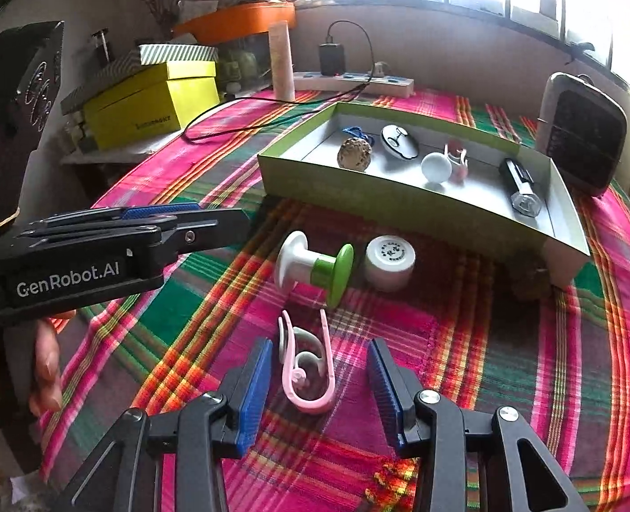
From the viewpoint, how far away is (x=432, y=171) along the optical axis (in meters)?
0.202

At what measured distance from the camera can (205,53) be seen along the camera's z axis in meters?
0.406

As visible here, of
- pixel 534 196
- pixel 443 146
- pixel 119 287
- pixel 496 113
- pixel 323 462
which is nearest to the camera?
pixel 119 287

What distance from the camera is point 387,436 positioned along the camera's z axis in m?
0.072

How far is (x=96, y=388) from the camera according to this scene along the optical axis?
0.374ft

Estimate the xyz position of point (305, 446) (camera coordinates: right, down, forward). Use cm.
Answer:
(-0.4, 8.1, 9.7)

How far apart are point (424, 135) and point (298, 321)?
0.758 feet

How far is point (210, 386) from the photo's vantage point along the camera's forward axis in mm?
118

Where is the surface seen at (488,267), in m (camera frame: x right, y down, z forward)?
(0.110, 0.006, 0.150)

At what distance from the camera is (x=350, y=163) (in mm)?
212

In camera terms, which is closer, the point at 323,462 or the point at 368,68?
the point at 323,462

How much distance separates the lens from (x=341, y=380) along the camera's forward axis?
11.6 centimetres

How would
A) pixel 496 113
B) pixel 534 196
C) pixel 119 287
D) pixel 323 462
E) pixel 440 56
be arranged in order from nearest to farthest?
1. pixel 119 287
2. pixel 323 462
3. pixel 534 196
4. pixel 496 113
5. pixel 440 56

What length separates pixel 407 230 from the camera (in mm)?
175

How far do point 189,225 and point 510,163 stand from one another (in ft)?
0.865

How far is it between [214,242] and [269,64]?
63.3 centimetres

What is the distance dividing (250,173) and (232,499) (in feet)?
0.807

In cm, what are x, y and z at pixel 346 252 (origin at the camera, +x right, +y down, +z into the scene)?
(1.5, -0.2, 12.8)

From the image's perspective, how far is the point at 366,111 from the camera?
0.868 feet

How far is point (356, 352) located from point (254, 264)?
83mm

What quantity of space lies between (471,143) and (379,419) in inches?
10.26

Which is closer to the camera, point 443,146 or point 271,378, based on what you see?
point 271,378
